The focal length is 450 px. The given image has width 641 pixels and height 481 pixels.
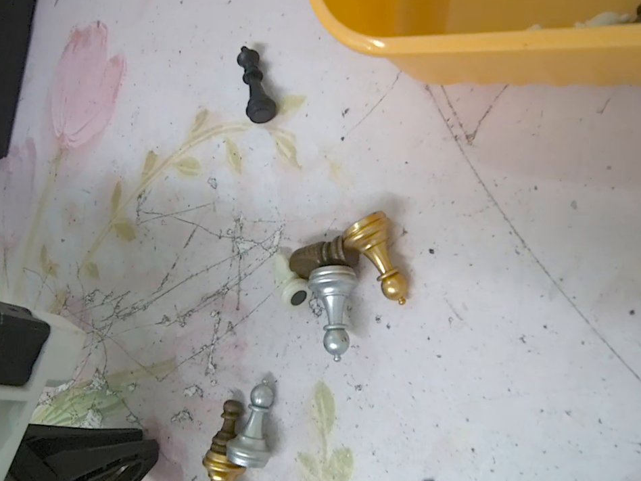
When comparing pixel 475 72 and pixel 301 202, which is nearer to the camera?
pixel 475 72

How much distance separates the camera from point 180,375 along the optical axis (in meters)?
0.305

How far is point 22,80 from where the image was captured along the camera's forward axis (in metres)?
0.467

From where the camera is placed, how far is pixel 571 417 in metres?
0.180

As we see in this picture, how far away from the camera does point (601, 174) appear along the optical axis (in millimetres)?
183

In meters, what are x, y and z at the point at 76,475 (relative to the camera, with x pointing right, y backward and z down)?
(-0.134, -0.246, 0.121)

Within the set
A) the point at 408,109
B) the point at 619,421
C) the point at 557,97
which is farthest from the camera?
the point at 408,109

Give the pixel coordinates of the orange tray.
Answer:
[593, 59]

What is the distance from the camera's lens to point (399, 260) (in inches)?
8.92

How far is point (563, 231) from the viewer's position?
189 mm

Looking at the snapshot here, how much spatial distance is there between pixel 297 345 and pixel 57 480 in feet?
0.461

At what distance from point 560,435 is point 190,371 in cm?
21.9

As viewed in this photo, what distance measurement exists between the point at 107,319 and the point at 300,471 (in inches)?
7.82

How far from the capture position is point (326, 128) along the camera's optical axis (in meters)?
0.259

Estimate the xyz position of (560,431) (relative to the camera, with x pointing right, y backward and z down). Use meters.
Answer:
(0.098, -0.182, 0.072)

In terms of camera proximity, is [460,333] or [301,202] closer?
[460,333]

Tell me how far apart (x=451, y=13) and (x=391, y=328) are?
0.476 feet

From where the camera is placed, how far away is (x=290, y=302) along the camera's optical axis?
0.802 ft
